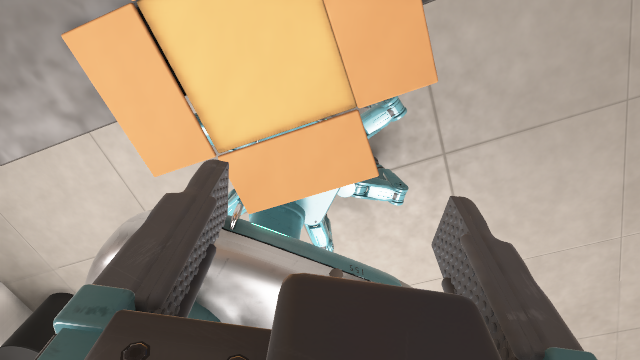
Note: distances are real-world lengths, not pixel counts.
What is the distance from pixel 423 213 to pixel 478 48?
2.072 feet

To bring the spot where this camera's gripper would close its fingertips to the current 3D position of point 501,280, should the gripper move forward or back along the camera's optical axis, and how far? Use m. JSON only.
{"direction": "back", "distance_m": 0.049}

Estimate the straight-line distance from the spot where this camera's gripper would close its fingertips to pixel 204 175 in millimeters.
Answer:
57

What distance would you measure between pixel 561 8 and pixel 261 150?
115.8 cm

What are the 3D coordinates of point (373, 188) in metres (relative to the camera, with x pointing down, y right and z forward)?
(0.026, 0.166, 1.096)

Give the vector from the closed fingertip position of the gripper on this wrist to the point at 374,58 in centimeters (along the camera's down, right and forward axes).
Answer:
(-11.0, 3.7, 13.0)

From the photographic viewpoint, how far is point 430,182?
1348 millimetres

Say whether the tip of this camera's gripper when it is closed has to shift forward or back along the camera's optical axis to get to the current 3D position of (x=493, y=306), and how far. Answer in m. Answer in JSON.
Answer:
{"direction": "back", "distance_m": 0.055}

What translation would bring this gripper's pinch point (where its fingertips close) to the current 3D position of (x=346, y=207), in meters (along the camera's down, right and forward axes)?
(0.099, 0.099, 1.259)

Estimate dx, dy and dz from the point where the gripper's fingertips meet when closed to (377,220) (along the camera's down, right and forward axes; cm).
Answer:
(15.4, 22.7, 128.4)

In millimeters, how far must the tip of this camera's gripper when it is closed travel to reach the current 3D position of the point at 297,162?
182

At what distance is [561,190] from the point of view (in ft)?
4.408

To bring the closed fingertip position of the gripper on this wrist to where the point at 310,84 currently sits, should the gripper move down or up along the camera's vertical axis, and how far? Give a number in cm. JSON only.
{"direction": "up", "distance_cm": 9.3}

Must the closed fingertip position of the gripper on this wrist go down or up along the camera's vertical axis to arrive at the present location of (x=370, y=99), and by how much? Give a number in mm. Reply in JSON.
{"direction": "up", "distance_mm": 80}

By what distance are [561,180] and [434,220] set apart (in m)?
0.480

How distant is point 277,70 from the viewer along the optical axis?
0.301 meters

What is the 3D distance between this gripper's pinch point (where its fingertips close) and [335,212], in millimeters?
1280

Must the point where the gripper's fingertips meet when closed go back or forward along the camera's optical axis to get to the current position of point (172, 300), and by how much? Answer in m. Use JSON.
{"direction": "back", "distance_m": 0.055}

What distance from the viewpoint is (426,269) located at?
61.34 inches

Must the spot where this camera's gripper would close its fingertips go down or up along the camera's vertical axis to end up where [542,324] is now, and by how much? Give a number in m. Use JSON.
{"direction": "down", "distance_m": 0.027}
